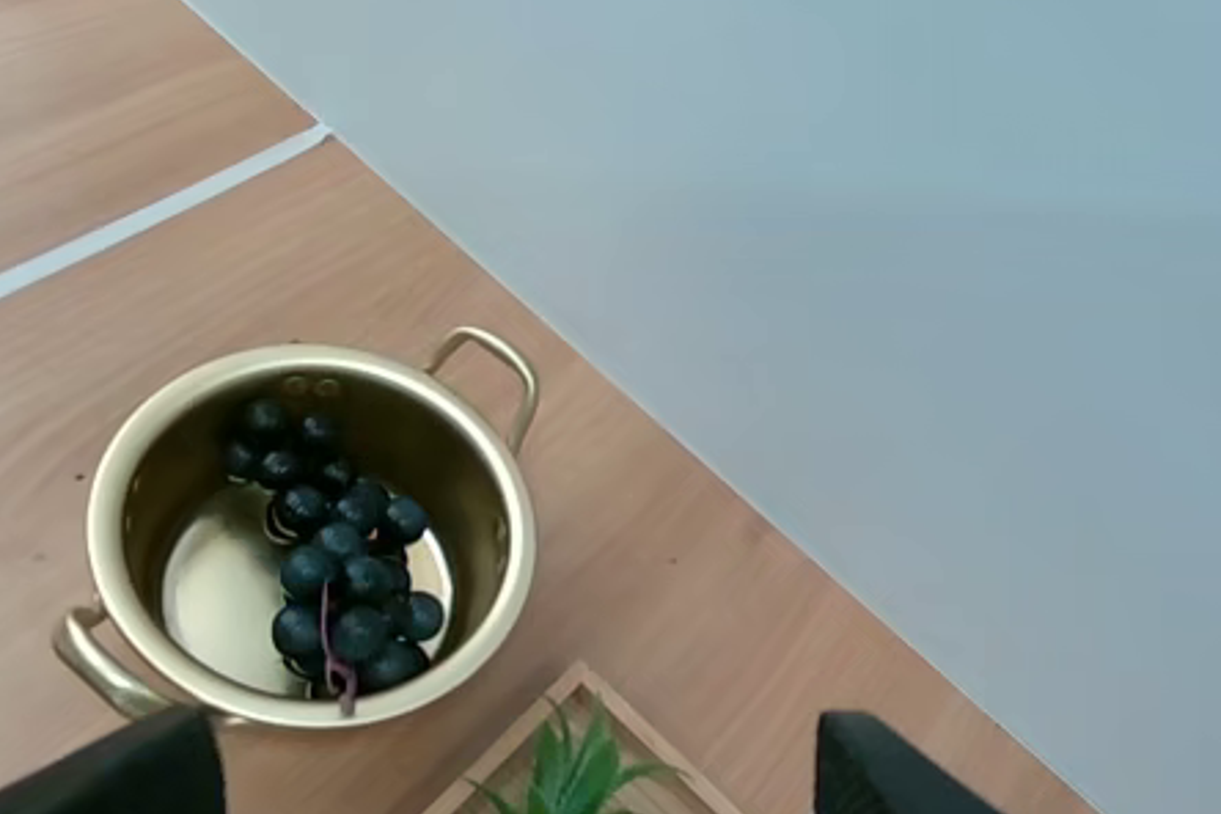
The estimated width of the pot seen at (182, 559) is 164 mm.
